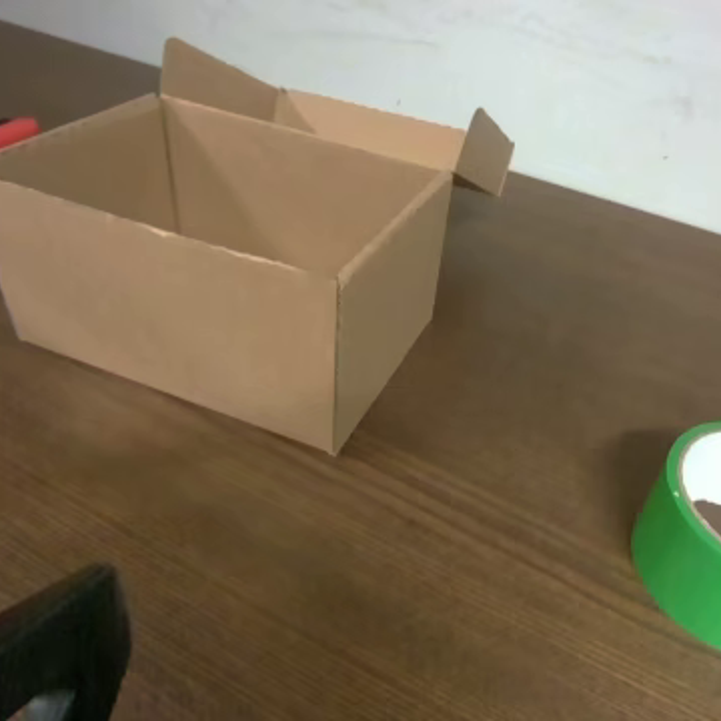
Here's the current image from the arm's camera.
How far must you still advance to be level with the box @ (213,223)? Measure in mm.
Approx. 358mm.
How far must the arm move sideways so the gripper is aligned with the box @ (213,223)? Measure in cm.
Left by 15.7cm.
